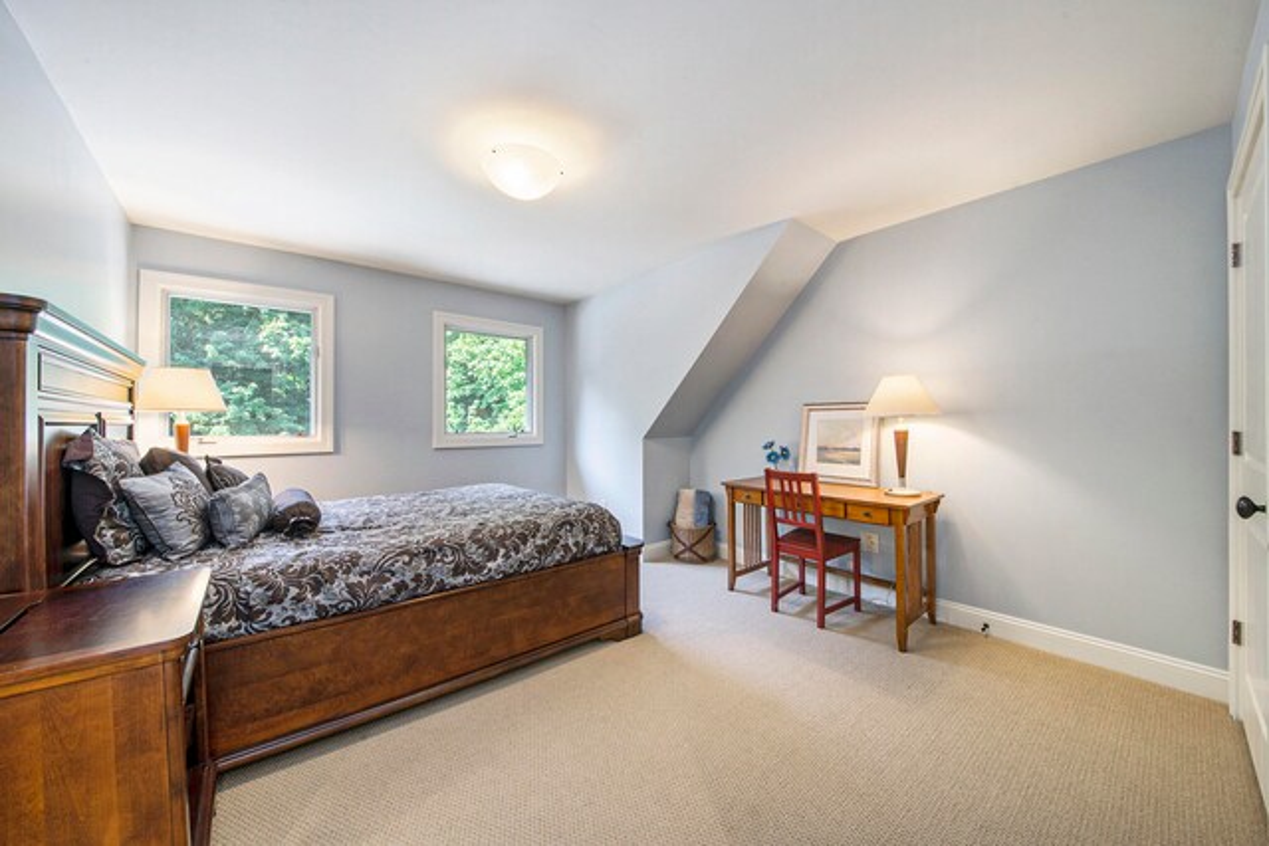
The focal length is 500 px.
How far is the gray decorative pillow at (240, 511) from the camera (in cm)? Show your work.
Endpoints: (241, 482), (241, 547)
Physical size ≈ 25.2 cm
Size in the image = 547 - 482 = 65 px
Depth = focal length * physical size / size in the image = 500 * 25.2 / 65 = 193.8 cm
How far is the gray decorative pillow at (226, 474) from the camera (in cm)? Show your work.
Endpoints: (205, 474), (247, 474)
Physical size ≈ 19.8 cm
Size in the image = 247 - 205 = 42 px
Depth = focal length * physical size / size in the image = 500 * 19.8 / 42 = 235.7 cm
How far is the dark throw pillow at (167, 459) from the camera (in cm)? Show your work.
Endpoints: (139, 465), (212, 488)
Physical size ≈ 31.9 cm
Size in the image = sqrt((212 - 139)^2 + (488 - 465)^2) = 77 px
Depth = focal length * physical size / size in the image = 500 * 31.9 / 77 = 207.1 cm
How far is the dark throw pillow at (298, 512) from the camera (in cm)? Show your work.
Endpoints: (270, 513), (321, 513)
Physical size ≈ 21.5 cm
Size in the image = 321 - 270 = 51 px
Depth = focal length * physical size / size in the image = 500 * 21.5 / 51 = 210.8 cm
